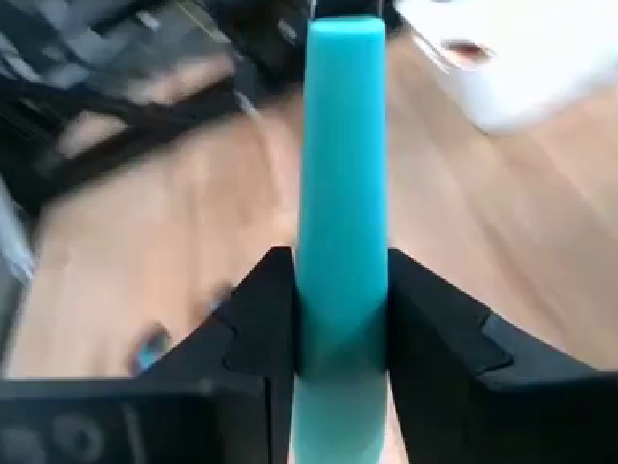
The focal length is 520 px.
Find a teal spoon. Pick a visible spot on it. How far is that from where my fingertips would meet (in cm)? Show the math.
Where the fingertips would meet: pixel (343, 266), depth ≈ 10.9 cm
Teal spoon: pixel (345, 164), depth ≈ 7.8 cm
Forward = object depth - fingertip depth = 7.8 - 10.9 = -3.1 cm
Right of the fingertips ≈ -0.3 cm
Down from the fingertips ≈ -2.0 cm
Straight-line distance = √(forward² + right² + down²) = √((-3.1)² + (-0.3)² + (-2.0)²) = 3.7 cm
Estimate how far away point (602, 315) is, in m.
0.311
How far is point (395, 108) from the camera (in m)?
0.515
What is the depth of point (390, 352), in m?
0.089
